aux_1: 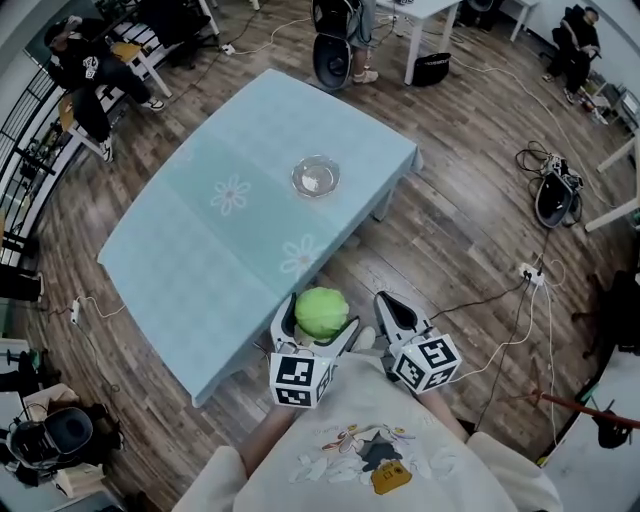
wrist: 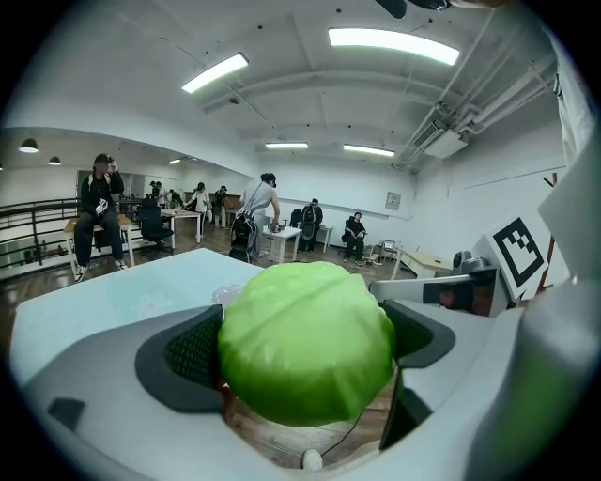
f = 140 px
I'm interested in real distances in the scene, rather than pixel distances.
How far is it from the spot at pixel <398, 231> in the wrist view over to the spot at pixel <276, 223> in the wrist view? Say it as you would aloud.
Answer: four hundred thirty-five centimetres
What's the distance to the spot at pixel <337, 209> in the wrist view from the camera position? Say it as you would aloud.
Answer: four hundred seventy-eight centimetres
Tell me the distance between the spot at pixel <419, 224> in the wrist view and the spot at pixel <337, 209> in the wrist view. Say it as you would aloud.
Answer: two hundred sixty-four centimetres
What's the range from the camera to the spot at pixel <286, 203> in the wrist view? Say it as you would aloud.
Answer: five hundred twelve centimetres
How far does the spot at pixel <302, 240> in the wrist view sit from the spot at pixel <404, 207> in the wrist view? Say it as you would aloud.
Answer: three hundred sixty-four centimetres
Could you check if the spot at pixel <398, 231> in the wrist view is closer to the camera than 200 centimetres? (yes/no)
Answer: no
